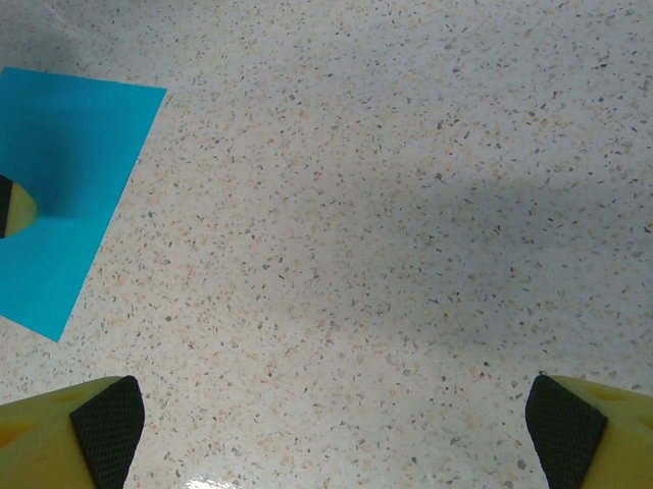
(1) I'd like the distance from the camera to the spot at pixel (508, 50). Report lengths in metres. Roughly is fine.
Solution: approximately 0.23 metres
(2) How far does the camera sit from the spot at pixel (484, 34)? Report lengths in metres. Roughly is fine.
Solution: approximately 0.23 metres
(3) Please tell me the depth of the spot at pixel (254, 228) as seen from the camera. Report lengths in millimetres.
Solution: approximately 245 millimetres
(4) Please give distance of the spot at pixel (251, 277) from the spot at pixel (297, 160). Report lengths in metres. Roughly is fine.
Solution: approximately 0.08 metres
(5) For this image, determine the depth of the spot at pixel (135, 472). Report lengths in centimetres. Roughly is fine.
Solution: approximately 23 centimetres
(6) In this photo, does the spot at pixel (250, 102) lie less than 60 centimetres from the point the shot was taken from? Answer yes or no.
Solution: yes
